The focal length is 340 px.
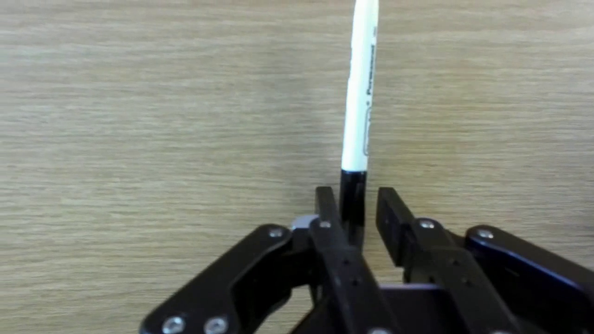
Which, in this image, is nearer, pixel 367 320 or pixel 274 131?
pixel 367 320

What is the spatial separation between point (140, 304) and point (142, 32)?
0.142 meters

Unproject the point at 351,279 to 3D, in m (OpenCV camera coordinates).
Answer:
(0.015, 0.029, 0.090)

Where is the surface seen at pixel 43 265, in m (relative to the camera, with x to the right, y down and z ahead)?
(-0.129, 0.050, 0.175)

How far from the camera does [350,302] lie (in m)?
0.079

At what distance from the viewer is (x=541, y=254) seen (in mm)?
109

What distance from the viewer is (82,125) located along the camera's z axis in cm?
17.1

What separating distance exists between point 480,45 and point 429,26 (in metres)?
0.033

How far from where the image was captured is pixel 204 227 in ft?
0.606

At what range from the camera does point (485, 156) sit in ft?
0.674

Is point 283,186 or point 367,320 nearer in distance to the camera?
point 367,320

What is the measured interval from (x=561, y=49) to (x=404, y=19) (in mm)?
102

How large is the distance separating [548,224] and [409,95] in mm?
124

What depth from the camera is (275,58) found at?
0.182 m

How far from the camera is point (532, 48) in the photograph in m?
0.204

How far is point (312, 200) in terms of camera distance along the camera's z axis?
19.2 centimetres

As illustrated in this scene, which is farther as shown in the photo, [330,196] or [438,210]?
[438,210]
